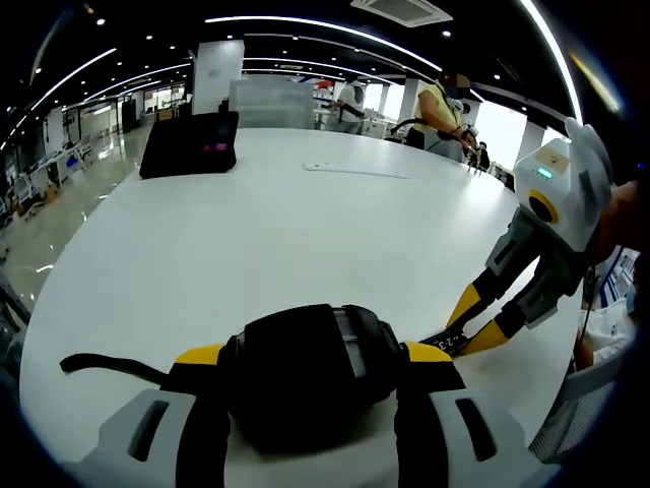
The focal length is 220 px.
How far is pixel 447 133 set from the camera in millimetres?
1112

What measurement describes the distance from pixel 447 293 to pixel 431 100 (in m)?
1.459

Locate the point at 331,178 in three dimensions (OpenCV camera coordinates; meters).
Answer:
(0.026, -0.148, 0.440)

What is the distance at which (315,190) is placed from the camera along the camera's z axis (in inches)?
14.82

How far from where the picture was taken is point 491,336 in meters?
0.118

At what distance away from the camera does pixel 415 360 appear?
0.079 meters

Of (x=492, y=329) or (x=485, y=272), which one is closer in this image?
(x=492, y=329)

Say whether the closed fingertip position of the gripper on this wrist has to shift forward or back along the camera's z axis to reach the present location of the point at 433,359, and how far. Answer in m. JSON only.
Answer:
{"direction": "back", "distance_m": 0.037}

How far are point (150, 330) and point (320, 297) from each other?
0.529 ft

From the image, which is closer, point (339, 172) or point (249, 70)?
point (339, 172)

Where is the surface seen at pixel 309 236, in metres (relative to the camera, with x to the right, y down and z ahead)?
(-0.012, -0.015, 0.268)

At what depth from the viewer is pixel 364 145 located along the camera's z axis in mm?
819

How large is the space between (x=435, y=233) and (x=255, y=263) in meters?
0.287

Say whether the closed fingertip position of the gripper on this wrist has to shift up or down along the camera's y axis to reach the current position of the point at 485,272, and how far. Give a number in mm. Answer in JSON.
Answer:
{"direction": "up", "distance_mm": 37}

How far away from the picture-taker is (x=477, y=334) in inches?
5.09

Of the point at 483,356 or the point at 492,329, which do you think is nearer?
the point at 492,329

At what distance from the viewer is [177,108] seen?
3.697m

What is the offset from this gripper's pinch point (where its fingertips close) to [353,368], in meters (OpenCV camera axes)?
(0.009, -0.016, -0.049)

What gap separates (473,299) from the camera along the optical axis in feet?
0.486

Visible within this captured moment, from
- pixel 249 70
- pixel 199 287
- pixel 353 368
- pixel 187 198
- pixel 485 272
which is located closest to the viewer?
pixel 353 368

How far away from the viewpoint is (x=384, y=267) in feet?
0.796

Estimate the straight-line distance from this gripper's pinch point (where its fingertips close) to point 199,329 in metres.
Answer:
0.106

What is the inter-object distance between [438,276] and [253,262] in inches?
8.80

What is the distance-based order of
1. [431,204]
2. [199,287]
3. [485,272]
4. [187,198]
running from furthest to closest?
[431,204] > [187,198] > [199,287] > [485,272]

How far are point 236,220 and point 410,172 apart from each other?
565 mm

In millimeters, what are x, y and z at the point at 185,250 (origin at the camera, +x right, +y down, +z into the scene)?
(-152, 3, 210)

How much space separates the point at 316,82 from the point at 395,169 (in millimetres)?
6249
